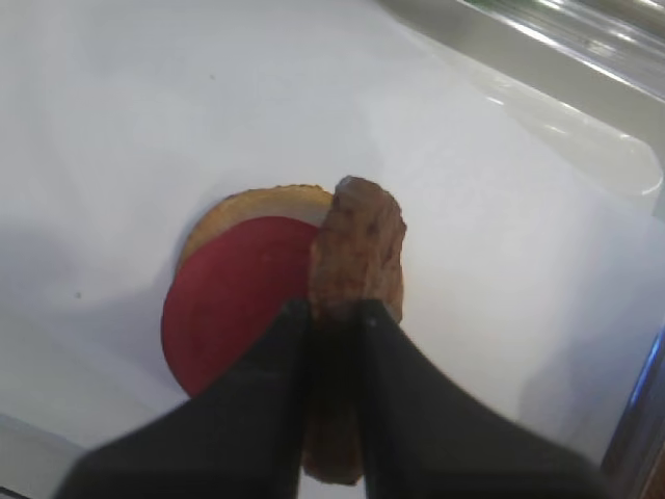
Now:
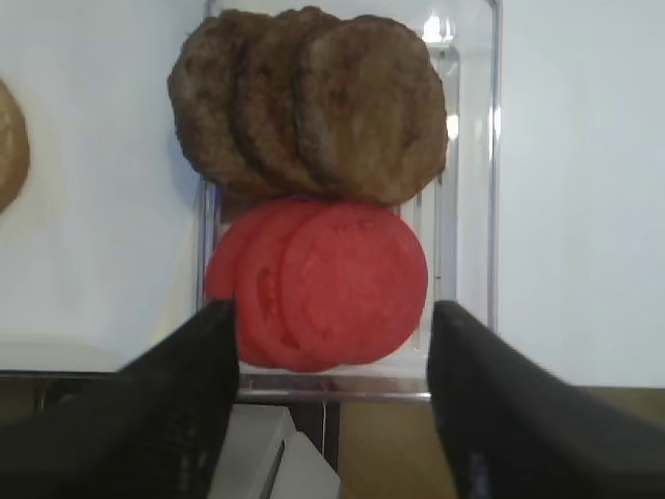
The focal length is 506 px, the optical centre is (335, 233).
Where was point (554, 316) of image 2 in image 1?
out of view
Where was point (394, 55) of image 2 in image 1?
out of view
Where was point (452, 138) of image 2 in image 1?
out of view
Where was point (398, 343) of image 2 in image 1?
out of view
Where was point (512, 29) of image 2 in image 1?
out of view
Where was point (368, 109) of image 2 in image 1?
out of view
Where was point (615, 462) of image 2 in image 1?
on the gripper
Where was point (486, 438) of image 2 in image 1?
on the gripper
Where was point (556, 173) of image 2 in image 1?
out of view
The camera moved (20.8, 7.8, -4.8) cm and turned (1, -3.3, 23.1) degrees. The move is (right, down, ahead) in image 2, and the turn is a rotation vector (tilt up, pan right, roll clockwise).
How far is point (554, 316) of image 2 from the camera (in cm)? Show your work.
Match in image 1: out of view, so can't triangulate
Depth by eye ≈ 27.1 cm
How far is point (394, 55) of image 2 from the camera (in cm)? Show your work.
Match in image 1: out of view, so can't triangulate
Depth by eye ≈ 23.1 cm
